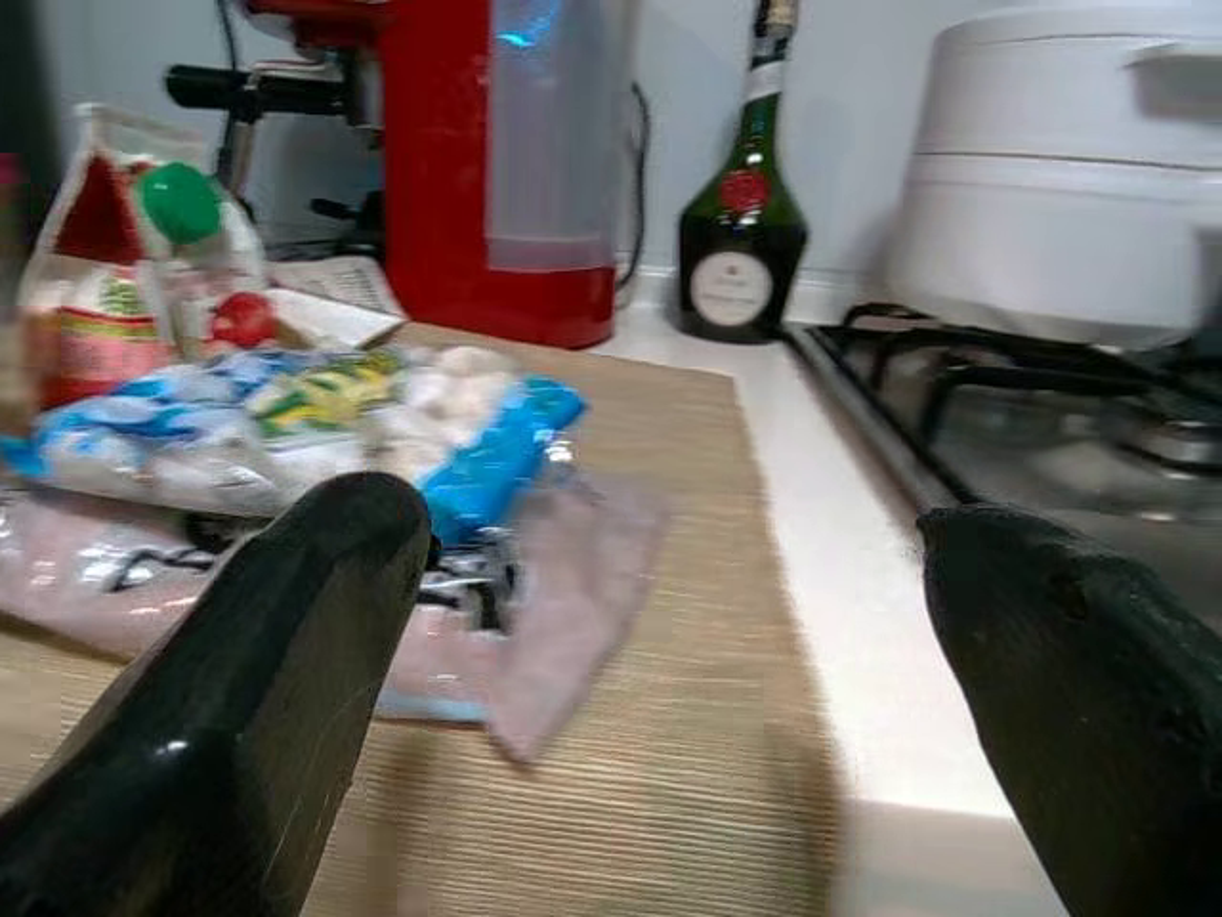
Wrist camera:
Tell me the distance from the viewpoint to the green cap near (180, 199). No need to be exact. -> The green cap near (180, 199) sits about 11 inches away.
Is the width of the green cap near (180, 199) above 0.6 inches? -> Yes
